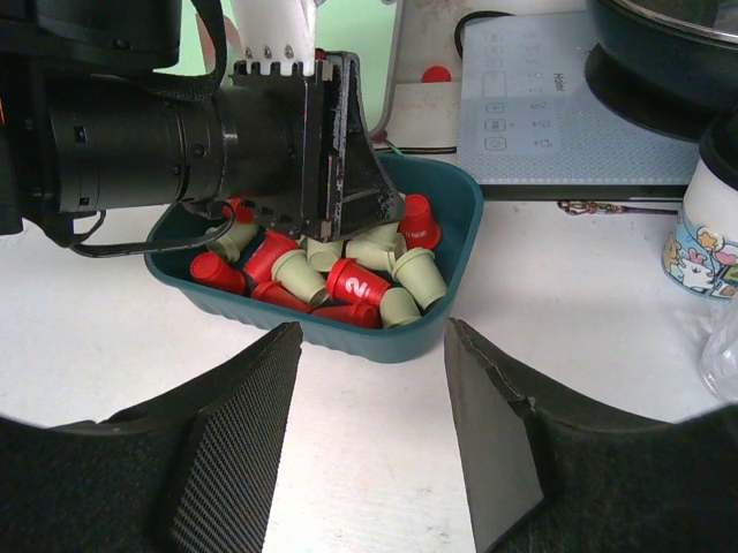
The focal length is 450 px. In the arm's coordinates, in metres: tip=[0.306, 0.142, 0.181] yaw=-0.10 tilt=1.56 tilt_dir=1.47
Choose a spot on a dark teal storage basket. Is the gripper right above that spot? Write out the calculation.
Dark teal storage basket: at (452, 190)
Spot straight below the gripper: (411, 480)
Offset right in the picture ≈ 0.049 m
Offset up in the picture ≈ 0.196 m
Picture right, in the arm's axes = (cos(yaw), sin(yaw)) = (cos(-0.10), sin(-0.10)) = (0.995, -0.100)
Picture up, in the arm's axes = (-sin(yaw), cos(yaw)) = (0.100, 0.995)
Move = offset right × picture right + offset up × picture up = 0.049 × (0.995, -0.100) + 0.196 × (0.100, 0.995) = (0.068, 0.190) m
Target = tip + move = (0.306, 0.142) + (0.068, 0.190) = (0.374, 0.332) m
Distance to move = √(0.068² + 0.190²) = 0.202 m
Lined up (within 0.02 m)? 0.202 ≥ 0.02, so no
